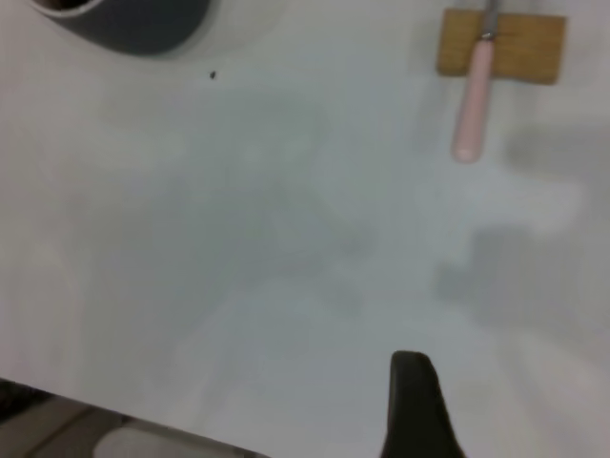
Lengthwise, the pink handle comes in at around 0.06 m.
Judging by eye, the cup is 0.33 m from the camera.
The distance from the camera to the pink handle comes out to 0.29 m.
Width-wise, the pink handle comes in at 0.01 m.
